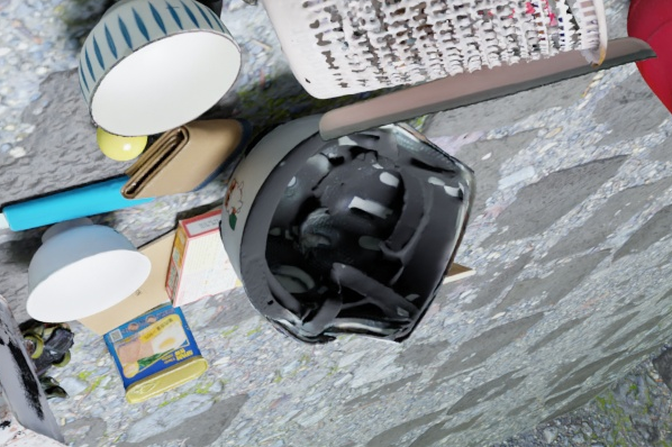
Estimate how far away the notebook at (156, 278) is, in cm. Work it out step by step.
Edge pixels: (207, 205), (108, 331)
True size ≈ 17.6 cm
Size in pixels = √((207 - 108)² + (331 - 205)²) = 160 px
Focal length ≈ 1030 px
Depth = focal length × true size / size in pixels = 1030 × 17.6 / 160 = 113.3 cm
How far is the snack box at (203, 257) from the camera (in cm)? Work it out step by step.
Edge pixels: (185, 218), (205, 297)
True size ≈ 8.7 cm
Size in pixels = √((205 - 185)² + (297 - 218)²) = 81 px
Depth = focal length × true size / size in pixels = 1030 × 8.7 / 81 = 110.6 cm
